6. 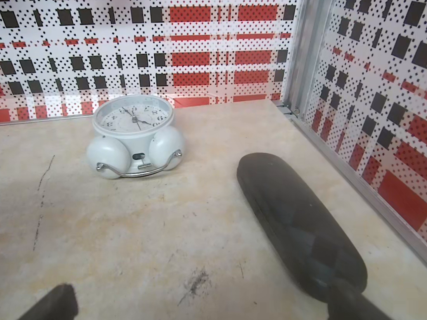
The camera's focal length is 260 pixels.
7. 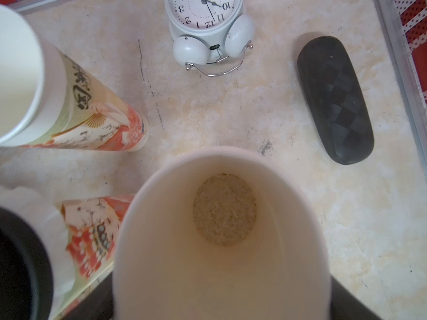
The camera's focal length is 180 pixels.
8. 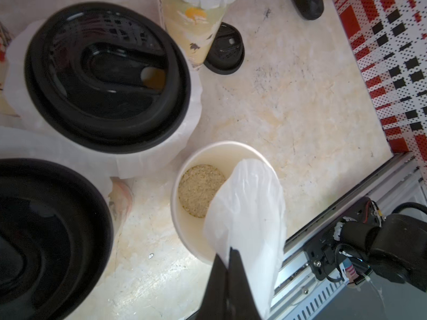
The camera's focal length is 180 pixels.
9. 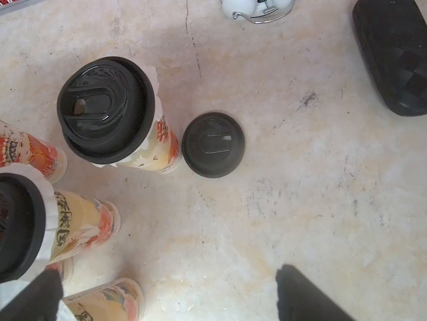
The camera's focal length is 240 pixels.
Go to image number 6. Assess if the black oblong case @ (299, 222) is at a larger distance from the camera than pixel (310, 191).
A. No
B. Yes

A.

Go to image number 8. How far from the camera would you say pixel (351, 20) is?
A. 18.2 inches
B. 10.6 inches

A.

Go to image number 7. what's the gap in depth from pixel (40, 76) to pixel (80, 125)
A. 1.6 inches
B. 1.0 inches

A.

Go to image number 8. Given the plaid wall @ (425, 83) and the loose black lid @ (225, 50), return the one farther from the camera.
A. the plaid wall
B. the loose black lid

A.

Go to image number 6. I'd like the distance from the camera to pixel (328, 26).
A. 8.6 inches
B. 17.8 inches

B.

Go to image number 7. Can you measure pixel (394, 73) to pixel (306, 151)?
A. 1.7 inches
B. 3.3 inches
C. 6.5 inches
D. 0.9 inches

C.

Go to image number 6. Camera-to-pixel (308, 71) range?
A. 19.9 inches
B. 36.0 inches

A.

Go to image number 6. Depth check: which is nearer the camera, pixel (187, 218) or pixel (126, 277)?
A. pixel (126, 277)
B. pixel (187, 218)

A.

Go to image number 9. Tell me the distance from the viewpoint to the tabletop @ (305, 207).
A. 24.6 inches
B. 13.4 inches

B.

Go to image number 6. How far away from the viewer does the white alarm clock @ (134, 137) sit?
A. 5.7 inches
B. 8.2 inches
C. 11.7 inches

C.

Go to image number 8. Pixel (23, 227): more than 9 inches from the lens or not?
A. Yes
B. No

B.

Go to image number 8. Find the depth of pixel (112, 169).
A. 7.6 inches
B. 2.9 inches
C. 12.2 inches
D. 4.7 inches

D.

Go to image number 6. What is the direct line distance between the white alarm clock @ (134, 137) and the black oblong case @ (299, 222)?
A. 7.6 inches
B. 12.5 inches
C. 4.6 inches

A.

